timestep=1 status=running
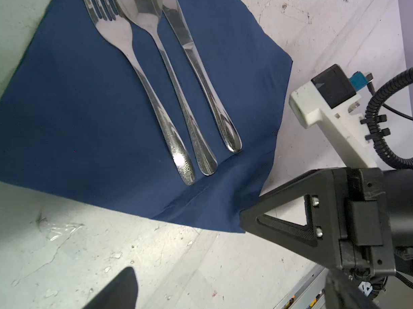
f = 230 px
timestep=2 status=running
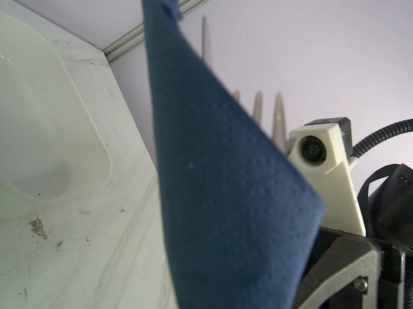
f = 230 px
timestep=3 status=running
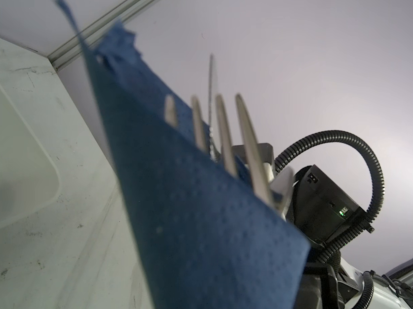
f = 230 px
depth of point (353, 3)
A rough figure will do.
578 millimetres.

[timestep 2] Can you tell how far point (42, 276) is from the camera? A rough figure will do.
293 millimetres.

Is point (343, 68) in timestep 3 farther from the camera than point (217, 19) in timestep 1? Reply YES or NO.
YES.

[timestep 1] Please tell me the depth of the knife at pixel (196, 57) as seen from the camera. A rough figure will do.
199 millimetres.

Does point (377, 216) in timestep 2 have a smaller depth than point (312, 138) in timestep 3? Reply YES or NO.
NO.

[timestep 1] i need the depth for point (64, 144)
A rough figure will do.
158 millimetres.

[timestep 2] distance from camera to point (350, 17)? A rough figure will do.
560 millimetres.

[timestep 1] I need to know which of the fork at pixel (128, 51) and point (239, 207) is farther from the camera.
Point (239, 207).

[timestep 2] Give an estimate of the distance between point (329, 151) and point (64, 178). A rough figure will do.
374 millimetres.

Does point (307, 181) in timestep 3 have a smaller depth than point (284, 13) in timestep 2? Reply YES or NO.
YES.

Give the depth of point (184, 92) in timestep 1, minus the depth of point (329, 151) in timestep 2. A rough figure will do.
46 millimetres.

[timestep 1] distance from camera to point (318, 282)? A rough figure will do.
290 millimetres.

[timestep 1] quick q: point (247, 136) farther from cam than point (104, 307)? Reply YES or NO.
YES.

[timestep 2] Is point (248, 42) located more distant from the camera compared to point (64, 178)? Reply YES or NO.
YES.

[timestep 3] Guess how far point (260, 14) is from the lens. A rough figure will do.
621 millimetres.

